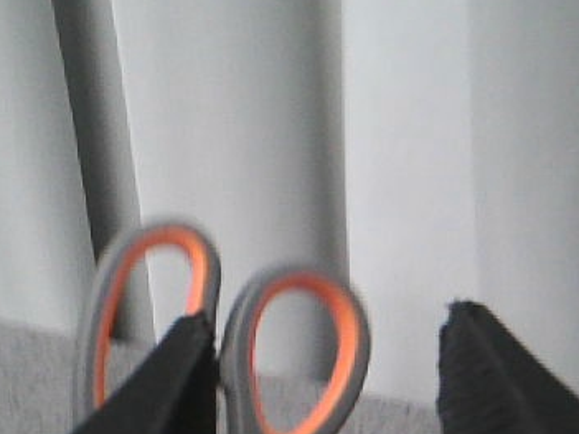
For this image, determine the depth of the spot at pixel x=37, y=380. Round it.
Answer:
45 centimetres
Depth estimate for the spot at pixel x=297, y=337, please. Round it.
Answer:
45 centimetres
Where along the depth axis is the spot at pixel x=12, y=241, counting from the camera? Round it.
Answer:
48 centimetres
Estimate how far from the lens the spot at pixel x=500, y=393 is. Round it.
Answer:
9 centimetres
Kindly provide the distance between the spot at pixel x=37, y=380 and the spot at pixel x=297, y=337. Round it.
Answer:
14 centimetres
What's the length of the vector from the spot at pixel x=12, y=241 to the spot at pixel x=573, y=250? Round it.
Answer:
31 centimetres
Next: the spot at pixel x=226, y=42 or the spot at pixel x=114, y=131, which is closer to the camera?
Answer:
the spot at pixel x=226, y=42
